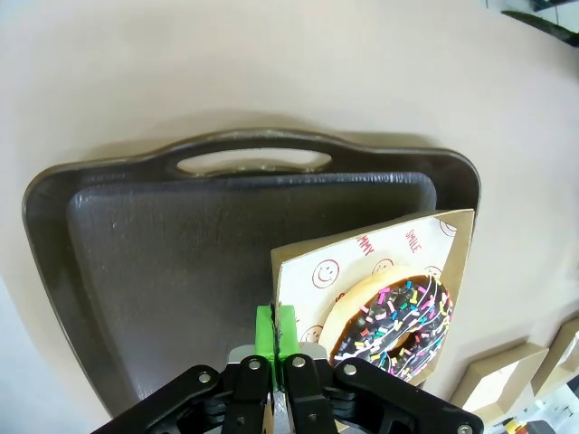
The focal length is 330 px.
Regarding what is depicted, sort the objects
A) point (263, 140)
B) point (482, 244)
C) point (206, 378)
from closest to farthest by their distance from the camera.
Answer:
point (206, 378)
point (263, 140)
point (482, 244)

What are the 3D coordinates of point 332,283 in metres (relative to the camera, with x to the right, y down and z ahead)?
(0.025, 0.031, 0.166)

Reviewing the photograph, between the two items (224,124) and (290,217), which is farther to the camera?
(290,217)

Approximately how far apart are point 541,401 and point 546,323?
0.585 meters

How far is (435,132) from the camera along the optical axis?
203 millimetres

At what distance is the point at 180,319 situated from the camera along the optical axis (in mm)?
223

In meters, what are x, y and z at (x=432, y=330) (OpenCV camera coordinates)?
(0.089, 0.064, 0.176)

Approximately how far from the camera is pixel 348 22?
16.8cm

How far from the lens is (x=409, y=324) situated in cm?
16.8

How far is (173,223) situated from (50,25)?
0.154 m

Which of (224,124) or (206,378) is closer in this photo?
(206,378)

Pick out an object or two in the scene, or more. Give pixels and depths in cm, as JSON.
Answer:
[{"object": "paper-lined box", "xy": [363, 262], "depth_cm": 16.8}]

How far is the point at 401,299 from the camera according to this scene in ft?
0.537

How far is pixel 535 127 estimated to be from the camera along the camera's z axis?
0.214 m

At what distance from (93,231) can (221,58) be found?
0.436 ft

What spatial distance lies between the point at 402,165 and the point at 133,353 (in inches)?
9.53

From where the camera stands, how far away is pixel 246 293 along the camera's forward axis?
0.222 metres

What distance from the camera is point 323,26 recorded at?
6.58 inches
